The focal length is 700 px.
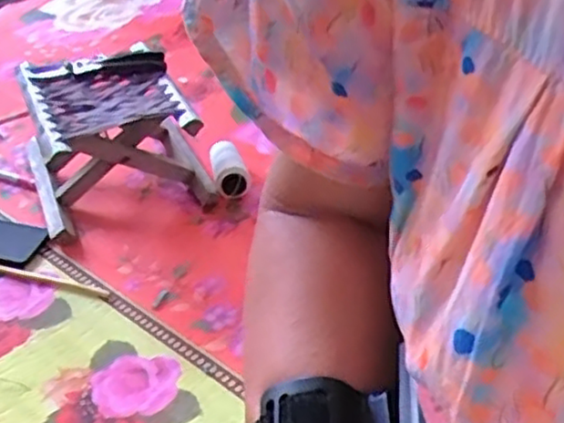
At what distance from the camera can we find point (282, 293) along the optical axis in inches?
12.54

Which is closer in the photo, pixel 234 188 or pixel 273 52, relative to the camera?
pixel 273 52

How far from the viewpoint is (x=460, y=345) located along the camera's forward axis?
0.215m

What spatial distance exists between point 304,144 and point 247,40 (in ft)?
0.159

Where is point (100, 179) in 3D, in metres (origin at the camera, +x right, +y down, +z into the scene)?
(-0.270, -0.048, 1.037)

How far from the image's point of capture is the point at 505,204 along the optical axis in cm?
20.0

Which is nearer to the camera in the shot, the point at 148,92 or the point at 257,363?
the point at 257,363

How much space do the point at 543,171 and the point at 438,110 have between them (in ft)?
0.184

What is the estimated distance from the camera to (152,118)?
0.998m

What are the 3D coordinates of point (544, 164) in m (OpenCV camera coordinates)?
(0.070, -0.013, 0.189)

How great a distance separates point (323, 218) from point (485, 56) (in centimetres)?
14.1

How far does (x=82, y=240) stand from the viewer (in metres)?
1.000

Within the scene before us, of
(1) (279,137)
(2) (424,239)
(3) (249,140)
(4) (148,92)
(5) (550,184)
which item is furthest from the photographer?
(3) (249,140)

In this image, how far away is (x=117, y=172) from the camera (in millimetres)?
1045

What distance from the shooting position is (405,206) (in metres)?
0.273

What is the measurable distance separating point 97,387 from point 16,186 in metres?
0.445

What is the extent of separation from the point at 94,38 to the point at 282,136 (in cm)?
131.4

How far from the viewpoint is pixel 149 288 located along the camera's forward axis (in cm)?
93.0

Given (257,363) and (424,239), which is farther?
(257,363)

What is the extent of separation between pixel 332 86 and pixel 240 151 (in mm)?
888

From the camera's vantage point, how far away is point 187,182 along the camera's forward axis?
43.41 inches

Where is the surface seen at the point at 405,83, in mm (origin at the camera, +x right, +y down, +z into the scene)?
(42, -44, 240)

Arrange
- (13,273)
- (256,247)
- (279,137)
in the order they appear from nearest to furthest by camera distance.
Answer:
(279,137), (256,247), (13,273)
